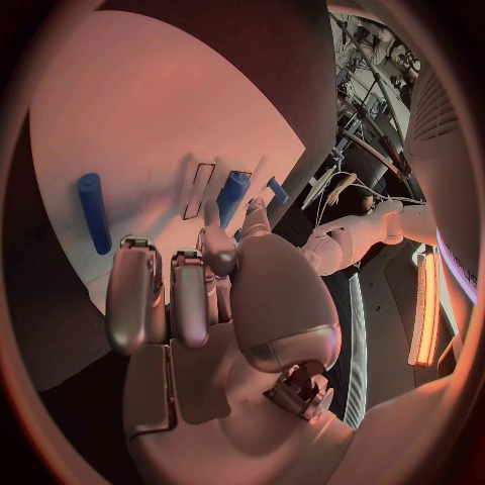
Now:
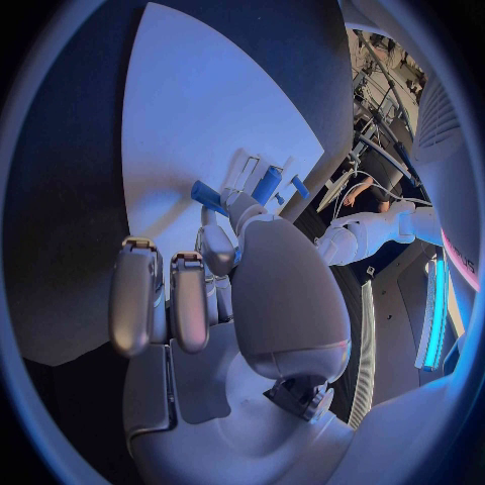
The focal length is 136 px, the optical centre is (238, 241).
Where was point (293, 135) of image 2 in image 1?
[264, 131]
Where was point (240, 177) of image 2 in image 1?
[194, 189]
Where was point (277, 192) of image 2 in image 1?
[249, 200]
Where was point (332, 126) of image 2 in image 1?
[314, 121]
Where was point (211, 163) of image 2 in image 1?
[152, 178]
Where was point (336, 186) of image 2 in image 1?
[320, 183]
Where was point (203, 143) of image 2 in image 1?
[134, 157]
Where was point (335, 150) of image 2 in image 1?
[318, 146]
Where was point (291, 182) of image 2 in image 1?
[267, 186]
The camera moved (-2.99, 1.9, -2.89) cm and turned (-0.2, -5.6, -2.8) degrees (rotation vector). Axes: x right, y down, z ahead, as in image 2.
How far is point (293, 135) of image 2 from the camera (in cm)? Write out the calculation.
Match in image 1: (264, 131)
Lens distortion: too large to triangulate
Depth by eye: about 16.9 cm
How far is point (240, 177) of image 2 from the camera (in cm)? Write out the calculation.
Match in image 1: (194, 189)
Lens distortion: too large to triangulate
Depth by eye: about 15.1 cm
